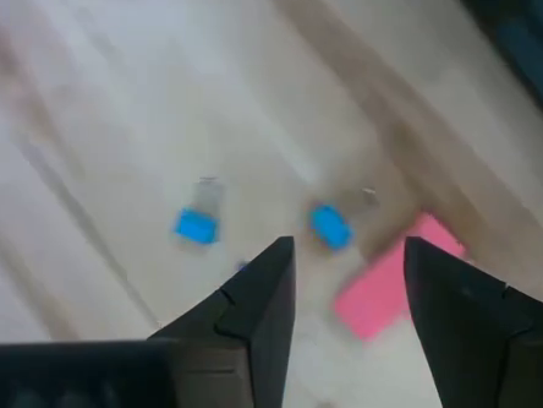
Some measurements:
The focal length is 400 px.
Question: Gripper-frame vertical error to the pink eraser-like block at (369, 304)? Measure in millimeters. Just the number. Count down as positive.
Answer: 36

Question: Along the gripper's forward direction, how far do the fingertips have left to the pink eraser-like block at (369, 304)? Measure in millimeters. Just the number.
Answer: 24

